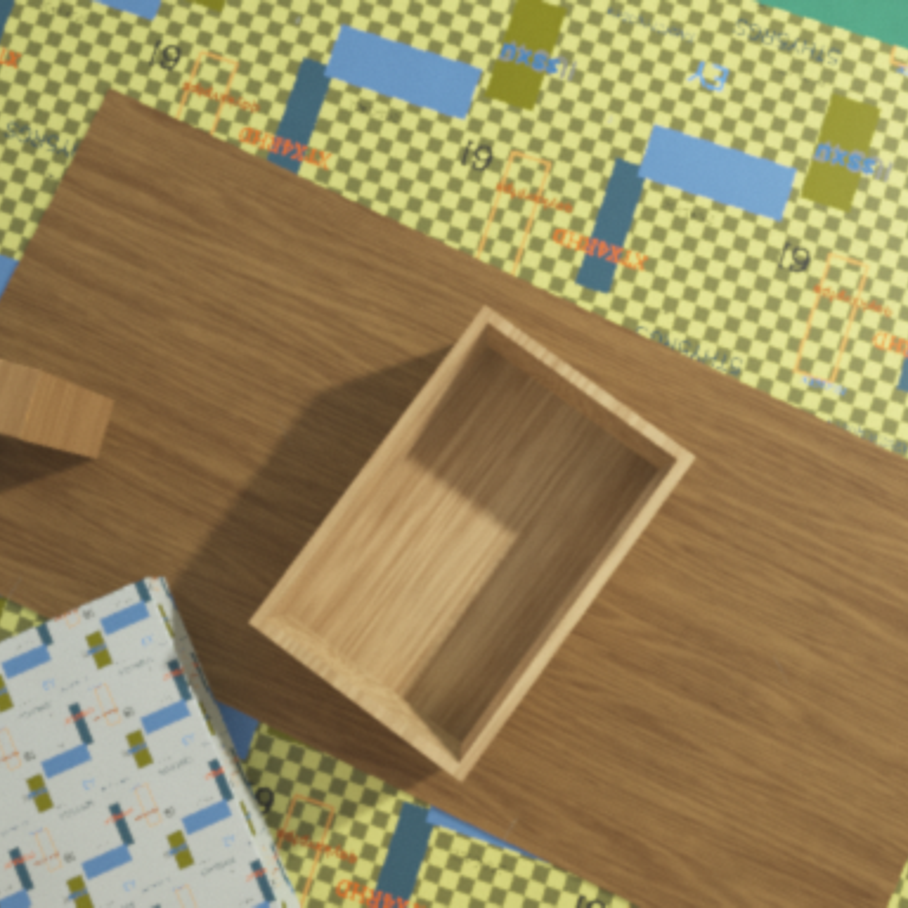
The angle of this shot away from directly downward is 5°.
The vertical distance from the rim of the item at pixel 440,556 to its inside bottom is 6.7 cm.
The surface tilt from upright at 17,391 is 90°.
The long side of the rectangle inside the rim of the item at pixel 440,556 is 19.2 cm.
